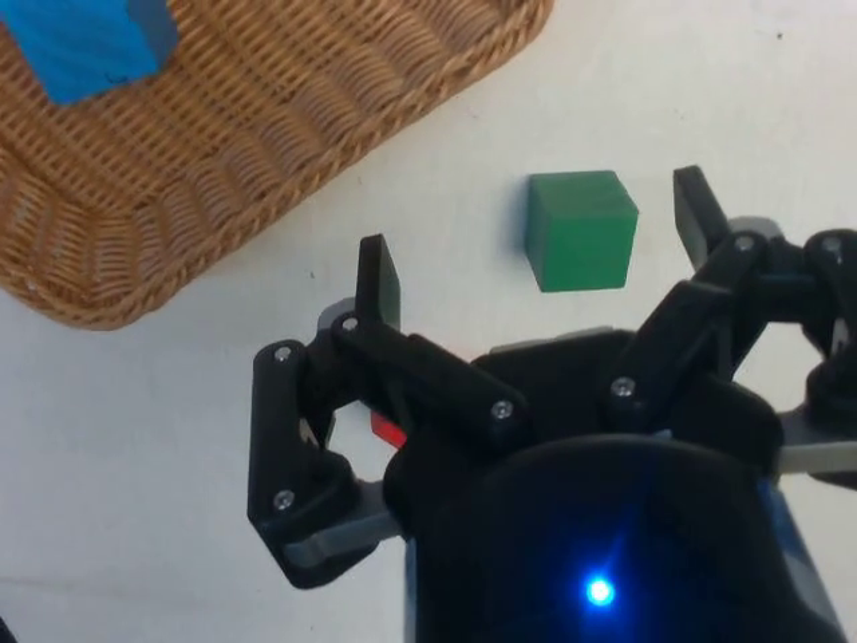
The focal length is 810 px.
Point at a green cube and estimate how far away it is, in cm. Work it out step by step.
Position in the image: (580, 231)
Edge pixels: (577, 171), (582, 289)
Span in the image = sqrt((582 - 577)**2 + (289 - 171)**2) = 118 px
Actual span ~ 6.7 cm
Distance = focal length * actual span / span in the image = 810 * 6.7 / 118 = 46.0 cm
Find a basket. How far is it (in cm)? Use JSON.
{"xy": [268, 148], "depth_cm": 40.0}
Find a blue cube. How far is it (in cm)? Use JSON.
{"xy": [87, 42], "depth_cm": 32.9}
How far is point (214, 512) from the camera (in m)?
0.608
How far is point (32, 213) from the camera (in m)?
0.413
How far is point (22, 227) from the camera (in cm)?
40.5
